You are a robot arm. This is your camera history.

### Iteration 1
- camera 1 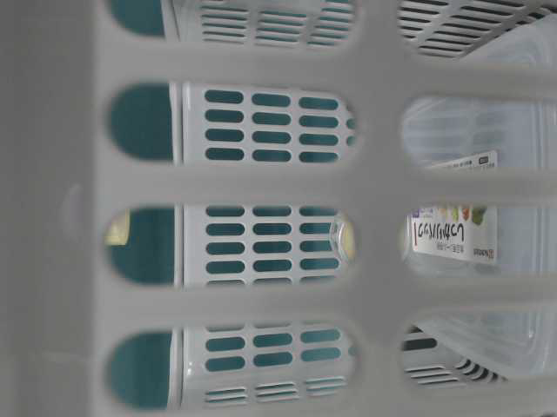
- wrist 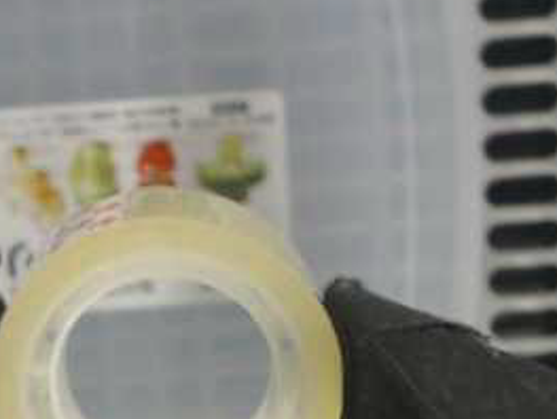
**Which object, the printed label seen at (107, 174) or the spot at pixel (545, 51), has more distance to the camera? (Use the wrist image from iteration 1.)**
The spot at pixel (545, 51)

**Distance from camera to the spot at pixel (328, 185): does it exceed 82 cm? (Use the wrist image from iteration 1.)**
Nope


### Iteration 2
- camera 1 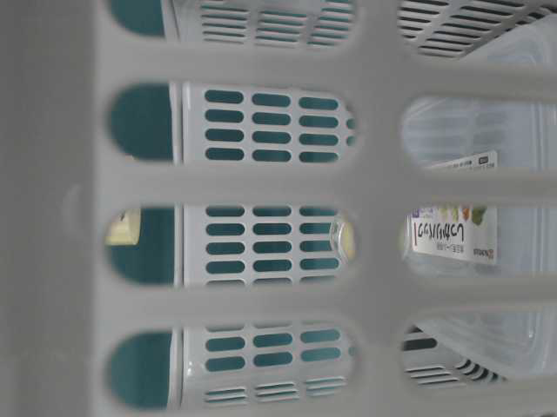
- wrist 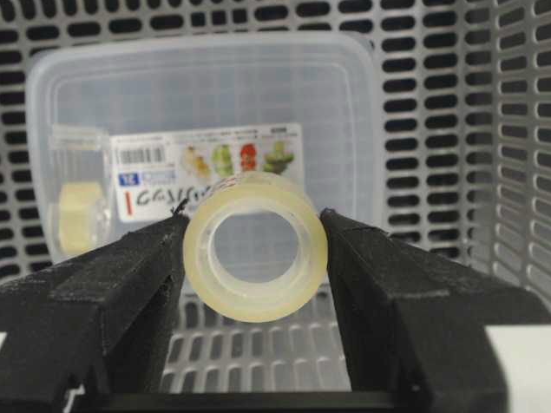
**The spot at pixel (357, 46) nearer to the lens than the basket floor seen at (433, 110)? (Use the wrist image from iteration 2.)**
Yep

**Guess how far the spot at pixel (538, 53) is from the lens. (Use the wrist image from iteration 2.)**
Around 31.8 cm

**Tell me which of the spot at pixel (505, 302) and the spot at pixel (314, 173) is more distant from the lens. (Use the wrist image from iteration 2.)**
The spot at pixel (314, 173)

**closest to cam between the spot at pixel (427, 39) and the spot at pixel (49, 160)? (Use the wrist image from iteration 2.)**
The spot at pixel (49, 160)

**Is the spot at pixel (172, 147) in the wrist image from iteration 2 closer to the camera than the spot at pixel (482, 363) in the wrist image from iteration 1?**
Nope

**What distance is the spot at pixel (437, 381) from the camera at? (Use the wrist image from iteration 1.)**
Around 12.2 cm

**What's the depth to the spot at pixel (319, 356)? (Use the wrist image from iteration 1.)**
Around 15.1 cm

